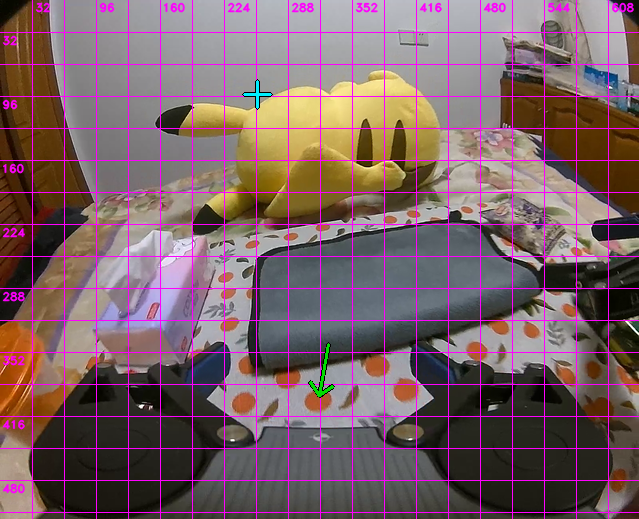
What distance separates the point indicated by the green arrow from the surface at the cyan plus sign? 58.2 inches
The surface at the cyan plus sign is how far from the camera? 49.6 inches
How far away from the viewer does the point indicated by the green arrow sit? 8.7 inches
